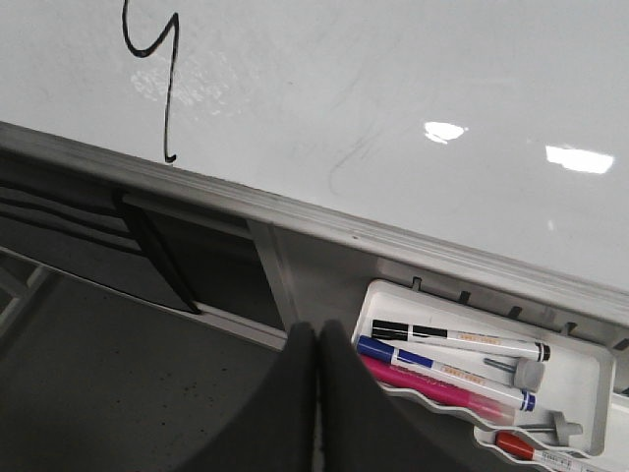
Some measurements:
Q: distance from camera to point <169, 338> (centimetres)?
A: 116.4 cm
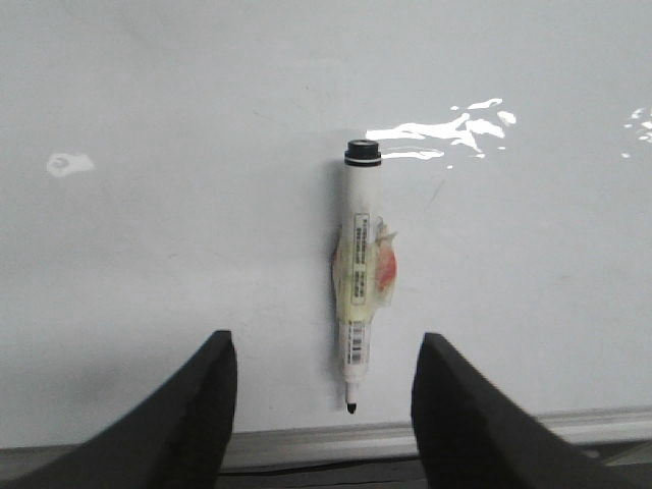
Q: distance from camera to point <150, 320> (centimetres)?
A: 25.1 cm
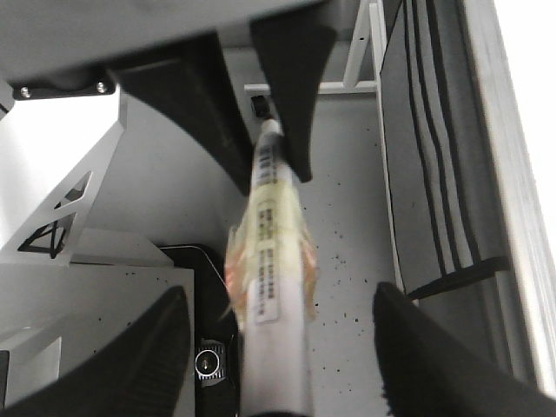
Q: distance from camera to point <437, 252> (centimetres)?
A: 47.9 cm
